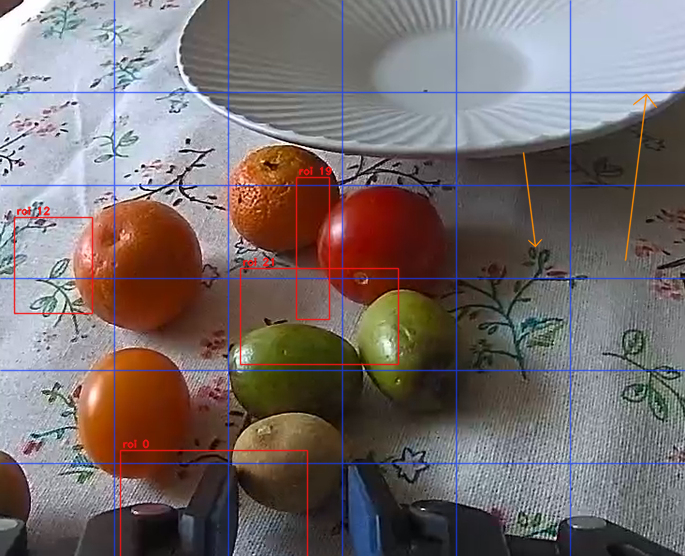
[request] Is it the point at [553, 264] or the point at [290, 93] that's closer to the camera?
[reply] the point at [553, 264]
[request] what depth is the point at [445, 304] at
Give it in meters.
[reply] 0.203m
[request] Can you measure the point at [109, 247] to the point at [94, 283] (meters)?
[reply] 0.012m
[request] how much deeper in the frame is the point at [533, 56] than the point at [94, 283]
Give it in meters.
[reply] 0.075m
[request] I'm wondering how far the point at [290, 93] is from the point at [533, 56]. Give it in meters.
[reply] 0.103m
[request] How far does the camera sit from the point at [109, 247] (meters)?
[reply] 0.198m
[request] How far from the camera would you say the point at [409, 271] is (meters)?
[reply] 0.189m
